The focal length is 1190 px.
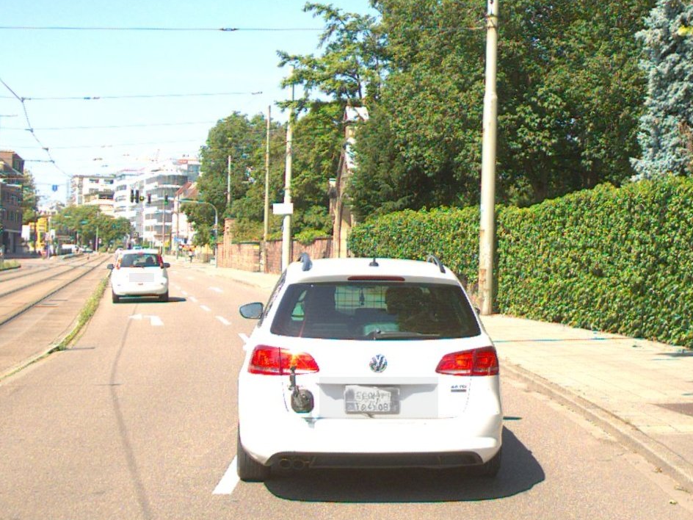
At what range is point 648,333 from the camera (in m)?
19.0

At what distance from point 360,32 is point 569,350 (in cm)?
3414

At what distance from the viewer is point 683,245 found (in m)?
18.0

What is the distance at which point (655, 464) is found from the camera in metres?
8.13

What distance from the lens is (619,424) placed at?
9.97 metres

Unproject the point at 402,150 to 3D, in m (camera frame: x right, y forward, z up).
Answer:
(1.94, 40.88, 3.62)

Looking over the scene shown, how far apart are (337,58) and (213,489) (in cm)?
4046

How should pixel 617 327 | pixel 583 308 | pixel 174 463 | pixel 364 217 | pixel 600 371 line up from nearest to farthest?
pixel 174 463, pixel 600 371, pixel 617 327, pixel 583 308, pixel 364 217

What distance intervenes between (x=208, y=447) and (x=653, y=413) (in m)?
3.82

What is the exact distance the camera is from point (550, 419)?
10.5m

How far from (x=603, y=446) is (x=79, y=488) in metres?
3.88

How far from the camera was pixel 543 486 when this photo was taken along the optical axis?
7560mm

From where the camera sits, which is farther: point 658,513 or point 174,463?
point 174,463

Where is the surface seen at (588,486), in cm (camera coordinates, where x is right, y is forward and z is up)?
(154, 747, -138)

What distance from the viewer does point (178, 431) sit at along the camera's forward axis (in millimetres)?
9981

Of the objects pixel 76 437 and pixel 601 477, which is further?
pixel 76 437

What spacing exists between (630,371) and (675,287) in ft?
18.0

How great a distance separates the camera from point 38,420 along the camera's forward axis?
1077 cm

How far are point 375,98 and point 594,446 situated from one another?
39.6 metres

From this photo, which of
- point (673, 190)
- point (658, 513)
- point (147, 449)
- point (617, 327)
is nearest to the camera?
point (658, 513)

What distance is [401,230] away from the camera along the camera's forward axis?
35507 millimetres

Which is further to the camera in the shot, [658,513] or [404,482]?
[404,482]

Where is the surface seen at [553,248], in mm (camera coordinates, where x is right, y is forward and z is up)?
(4175, 23660, 218)
